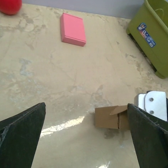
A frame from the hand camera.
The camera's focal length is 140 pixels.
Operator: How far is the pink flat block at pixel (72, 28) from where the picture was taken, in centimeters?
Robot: Around 50.3 centimeters
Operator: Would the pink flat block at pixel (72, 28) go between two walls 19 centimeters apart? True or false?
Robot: True
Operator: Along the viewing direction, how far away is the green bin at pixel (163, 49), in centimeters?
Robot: Around 59.3 centimeters
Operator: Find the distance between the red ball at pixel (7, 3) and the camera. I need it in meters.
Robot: Around 0.397 meters
